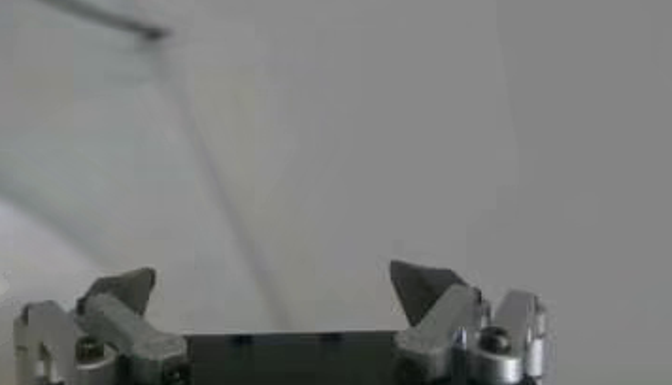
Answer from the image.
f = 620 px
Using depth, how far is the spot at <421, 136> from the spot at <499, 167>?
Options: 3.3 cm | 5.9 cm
5.9 cm
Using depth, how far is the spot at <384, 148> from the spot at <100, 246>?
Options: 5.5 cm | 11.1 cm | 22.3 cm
22.3 cm
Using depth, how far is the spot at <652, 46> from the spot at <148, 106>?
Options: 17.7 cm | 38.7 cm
38.7 cm
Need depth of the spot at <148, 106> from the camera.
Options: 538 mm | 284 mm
538 mm
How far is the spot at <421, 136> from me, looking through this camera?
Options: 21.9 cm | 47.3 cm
47.3 cm
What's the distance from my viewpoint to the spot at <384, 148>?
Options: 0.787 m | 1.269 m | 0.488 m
0.488 m
